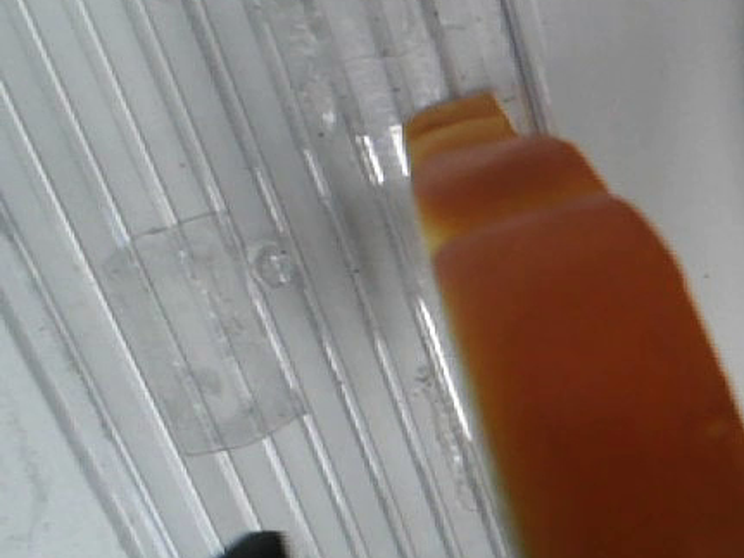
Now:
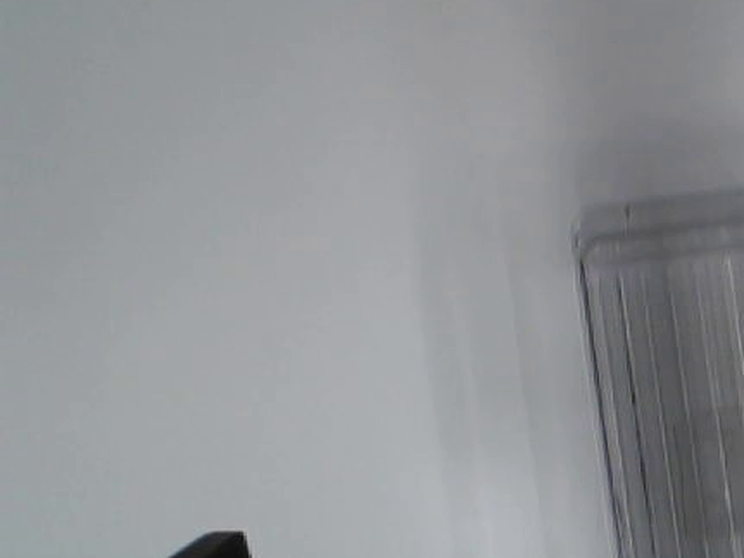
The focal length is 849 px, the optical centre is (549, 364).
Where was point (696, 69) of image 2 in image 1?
out of view
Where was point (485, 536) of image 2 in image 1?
out of view
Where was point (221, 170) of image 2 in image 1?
out of view
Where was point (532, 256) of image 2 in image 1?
out of view
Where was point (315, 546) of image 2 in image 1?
out of view
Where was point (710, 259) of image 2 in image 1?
out of view
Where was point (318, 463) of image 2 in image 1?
out of view
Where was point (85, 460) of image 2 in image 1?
out of view
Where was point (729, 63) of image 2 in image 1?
out of view
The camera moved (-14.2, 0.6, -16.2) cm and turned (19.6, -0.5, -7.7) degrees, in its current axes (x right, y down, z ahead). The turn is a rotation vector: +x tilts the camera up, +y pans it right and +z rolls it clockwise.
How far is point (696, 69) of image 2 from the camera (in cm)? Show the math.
Same point in image 1: out of view, so can't triangulate
Depth ≈ 35.0 cm
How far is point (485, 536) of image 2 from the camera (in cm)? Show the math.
Same point in image 1: out of view, so can't triangulate
Depth ≈ 35.0 cm
